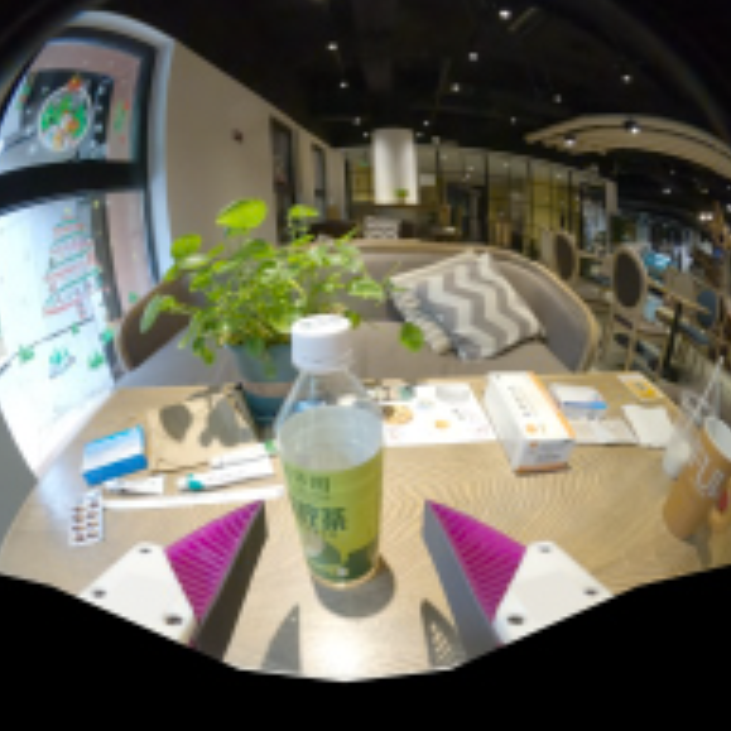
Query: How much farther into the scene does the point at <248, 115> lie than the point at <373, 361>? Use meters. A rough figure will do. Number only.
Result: 1.01
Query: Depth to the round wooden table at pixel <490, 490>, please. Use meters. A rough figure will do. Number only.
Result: 0.33
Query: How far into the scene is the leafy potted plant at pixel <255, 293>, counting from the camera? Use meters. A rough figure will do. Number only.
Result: 0.36
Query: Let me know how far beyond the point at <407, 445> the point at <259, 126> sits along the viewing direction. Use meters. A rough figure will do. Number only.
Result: 2.00
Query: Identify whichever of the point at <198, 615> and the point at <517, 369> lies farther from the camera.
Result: point at <517, 369>
